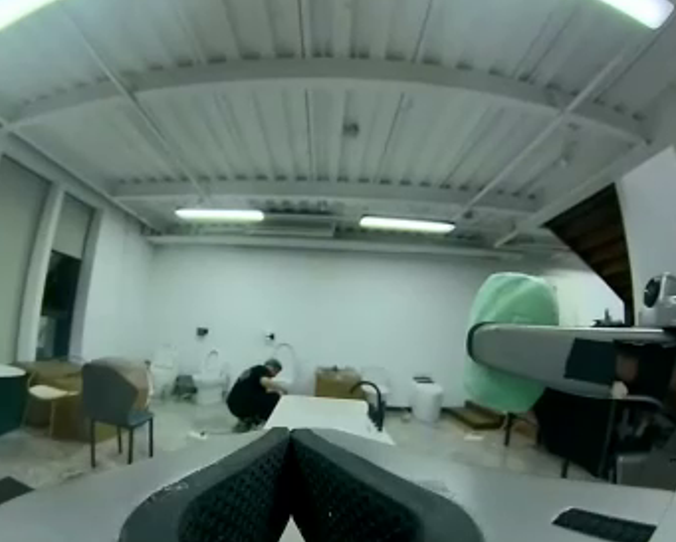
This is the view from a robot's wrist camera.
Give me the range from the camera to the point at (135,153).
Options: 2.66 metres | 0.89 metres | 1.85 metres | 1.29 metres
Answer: 2.66 metres
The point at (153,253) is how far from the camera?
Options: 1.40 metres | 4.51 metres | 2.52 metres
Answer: 4.51 metres
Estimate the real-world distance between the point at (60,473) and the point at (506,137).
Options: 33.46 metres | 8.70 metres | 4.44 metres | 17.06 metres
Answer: 4.44 metres
